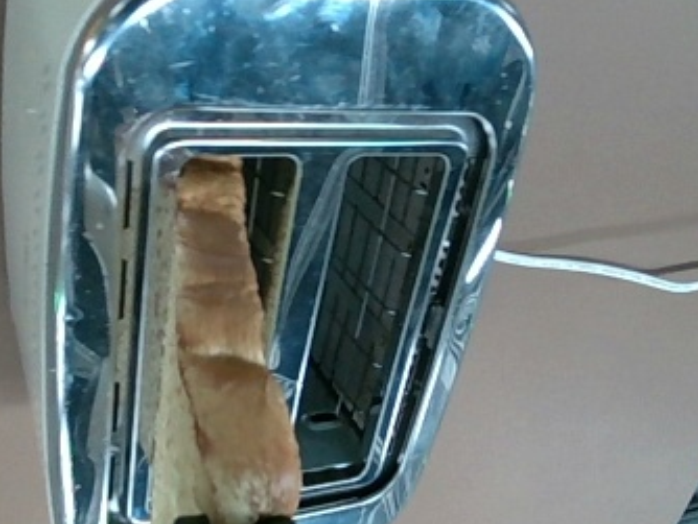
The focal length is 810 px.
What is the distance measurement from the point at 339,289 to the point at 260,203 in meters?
0.073

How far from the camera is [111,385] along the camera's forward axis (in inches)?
9.75

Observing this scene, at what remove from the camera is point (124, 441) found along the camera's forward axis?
0.859 feet

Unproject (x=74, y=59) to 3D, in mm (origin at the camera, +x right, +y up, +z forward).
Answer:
(-70, 51, 200)

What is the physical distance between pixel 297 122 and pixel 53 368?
10.5 centimetres

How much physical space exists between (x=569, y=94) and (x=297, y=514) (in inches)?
12.65

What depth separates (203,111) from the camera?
0.213 metres

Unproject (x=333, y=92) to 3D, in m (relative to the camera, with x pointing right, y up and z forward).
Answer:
(-0.005, 0.047, 0.227)

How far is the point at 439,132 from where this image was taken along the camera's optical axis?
25.2cm

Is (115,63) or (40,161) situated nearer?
(115,63)

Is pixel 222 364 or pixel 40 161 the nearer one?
pixel 222 364

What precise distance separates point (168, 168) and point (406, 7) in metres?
0.080

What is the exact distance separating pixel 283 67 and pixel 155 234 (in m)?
0.059

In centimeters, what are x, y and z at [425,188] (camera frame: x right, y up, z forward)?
(2.5, 2.4, 27.0)

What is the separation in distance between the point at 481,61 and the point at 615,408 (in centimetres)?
54.2

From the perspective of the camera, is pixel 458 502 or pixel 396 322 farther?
pixel 458 502

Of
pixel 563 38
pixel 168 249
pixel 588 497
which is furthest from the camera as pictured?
pixel 588 497

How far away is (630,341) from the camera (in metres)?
0.676

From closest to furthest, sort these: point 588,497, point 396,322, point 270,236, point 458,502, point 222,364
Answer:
point 222,364
point 270,236
point 396,322
point 458,502
point 588,497

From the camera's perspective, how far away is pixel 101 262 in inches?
8.86

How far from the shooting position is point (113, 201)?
0.712ft

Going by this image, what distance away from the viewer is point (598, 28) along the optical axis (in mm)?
494

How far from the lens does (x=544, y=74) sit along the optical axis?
0.495 m
